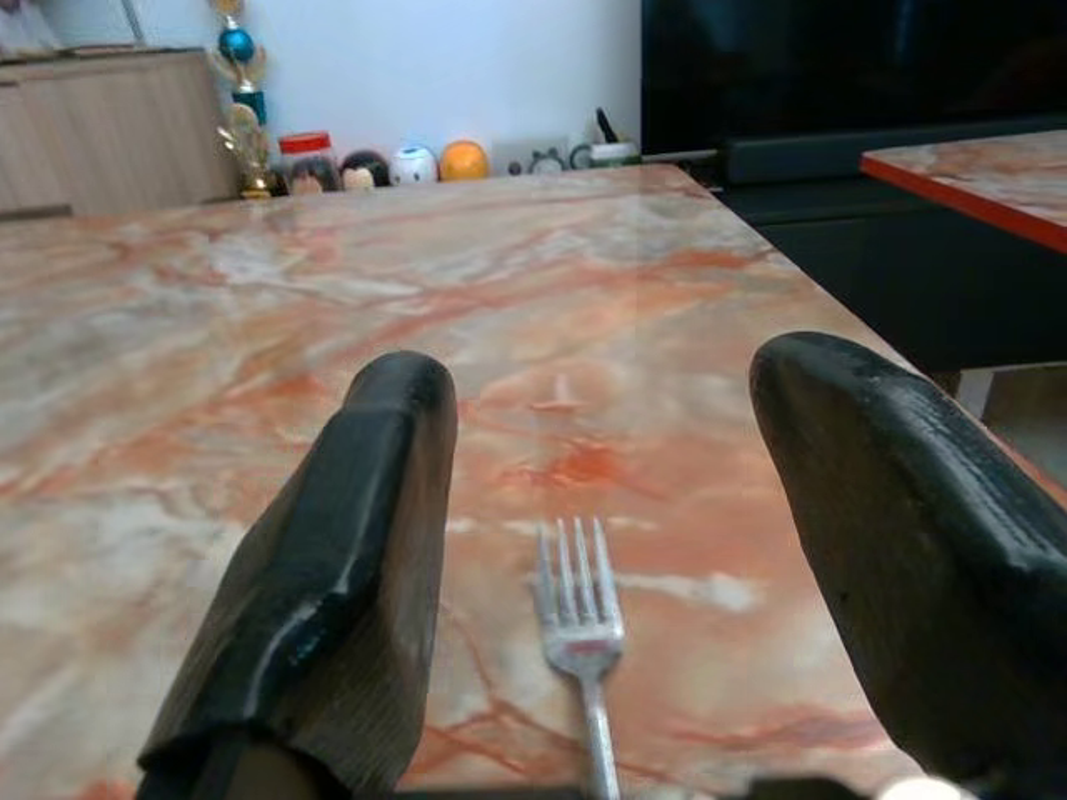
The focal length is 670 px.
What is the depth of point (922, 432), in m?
0.066
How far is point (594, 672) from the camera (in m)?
0.189
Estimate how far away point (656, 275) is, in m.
0.481
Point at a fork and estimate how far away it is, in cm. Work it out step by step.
Pixel: (579, 620)
Edges: (550, 665), (621, 653)
Apparent size = sqrt((621 - 550)^2 + (665 - 653)^2) = 72 px
True size ≈ 2.1 cm
Distance from the camera = focal length * true size / apparent size = 670 * 2.1 / 72 = 19.5 cm
